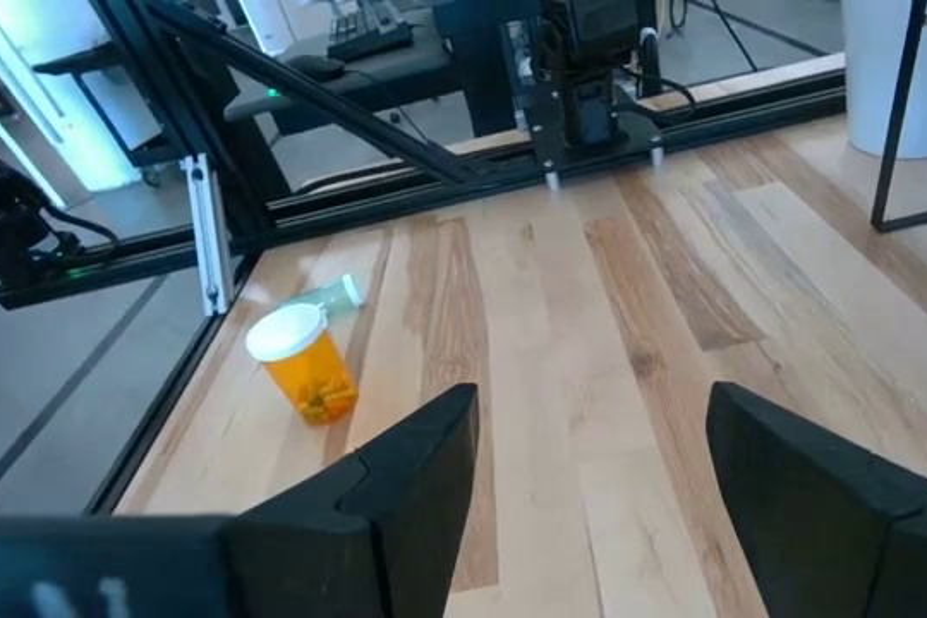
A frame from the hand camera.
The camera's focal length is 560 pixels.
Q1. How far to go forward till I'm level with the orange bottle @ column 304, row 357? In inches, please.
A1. About 7.7 in.

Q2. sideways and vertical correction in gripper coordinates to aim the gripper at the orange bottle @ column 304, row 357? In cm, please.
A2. Move the gripper 15.1 cm to the left and 8.3 cm down.

